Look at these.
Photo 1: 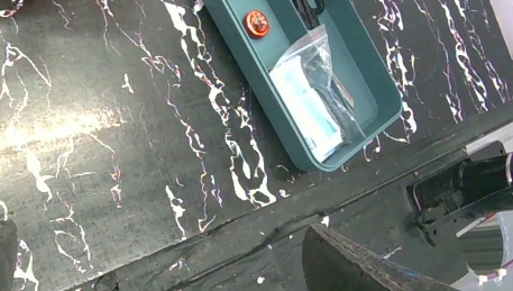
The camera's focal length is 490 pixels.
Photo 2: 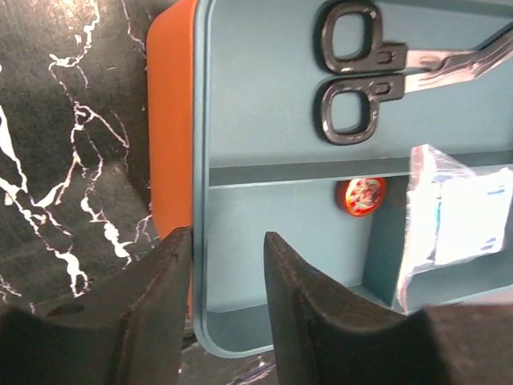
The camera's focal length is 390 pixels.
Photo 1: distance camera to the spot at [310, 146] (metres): 0.459
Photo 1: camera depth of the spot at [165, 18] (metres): 0.417
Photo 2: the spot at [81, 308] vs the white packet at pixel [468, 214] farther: white packet at pixel [468, 214]
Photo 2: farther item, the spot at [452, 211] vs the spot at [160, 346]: spot at [452, 211]
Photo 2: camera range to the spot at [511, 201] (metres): 0.254
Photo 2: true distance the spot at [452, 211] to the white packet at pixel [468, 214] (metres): 0.016
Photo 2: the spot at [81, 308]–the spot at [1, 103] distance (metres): 0.193
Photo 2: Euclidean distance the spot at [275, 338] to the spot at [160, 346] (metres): 0.040
